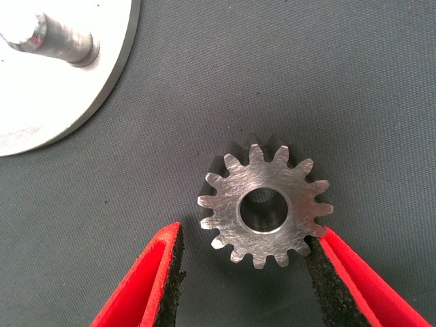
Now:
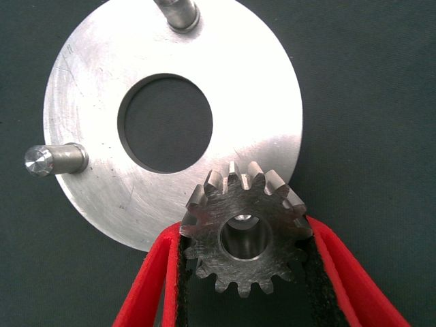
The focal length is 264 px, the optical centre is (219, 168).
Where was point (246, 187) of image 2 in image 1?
moved
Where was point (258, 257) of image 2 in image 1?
moved
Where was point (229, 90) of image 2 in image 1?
out of view
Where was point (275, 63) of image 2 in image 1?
out of view
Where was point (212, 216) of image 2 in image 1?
moved
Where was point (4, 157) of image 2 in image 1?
out of view
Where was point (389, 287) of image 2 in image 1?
[309, 131]
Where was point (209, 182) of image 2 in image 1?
moved
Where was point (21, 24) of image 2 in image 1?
out of view
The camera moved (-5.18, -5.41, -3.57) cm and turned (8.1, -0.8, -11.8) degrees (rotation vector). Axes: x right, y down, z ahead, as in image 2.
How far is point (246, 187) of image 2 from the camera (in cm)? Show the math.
Same point in image 1: it moved, so can't triangulate
Depth ≈ 7.9 cm
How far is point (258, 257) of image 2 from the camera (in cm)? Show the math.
Same point in image 1: it moved, so can't triangulate
Depth ≈ 8.2 cm
